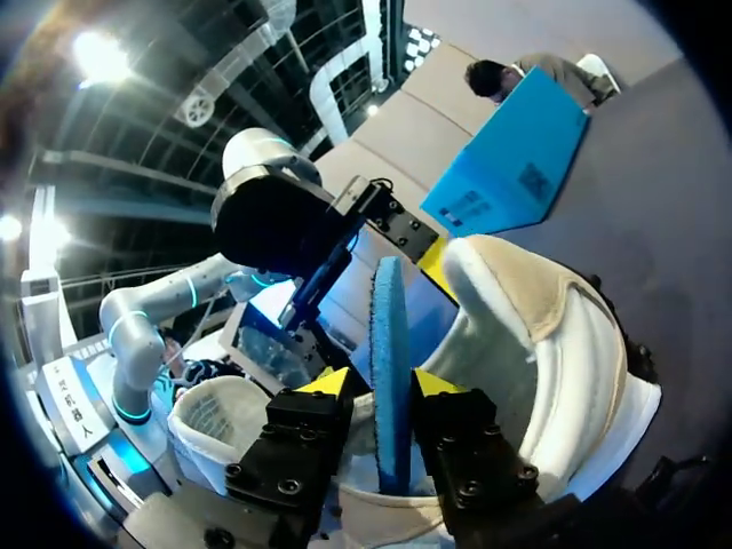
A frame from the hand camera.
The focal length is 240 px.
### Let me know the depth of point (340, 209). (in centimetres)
15.4

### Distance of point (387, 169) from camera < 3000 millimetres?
Yes

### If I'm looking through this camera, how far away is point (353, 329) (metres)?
2.224

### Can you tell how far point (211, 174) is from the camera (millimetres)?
3465

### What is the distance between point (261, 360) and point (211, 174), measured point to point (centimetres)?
374.0

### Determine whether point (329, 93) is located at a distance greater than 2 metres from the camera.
Yes

